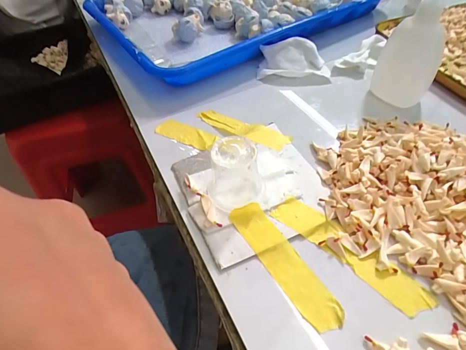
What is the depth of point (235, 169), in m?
0.169
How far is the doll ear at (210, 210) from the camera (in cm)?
18.7
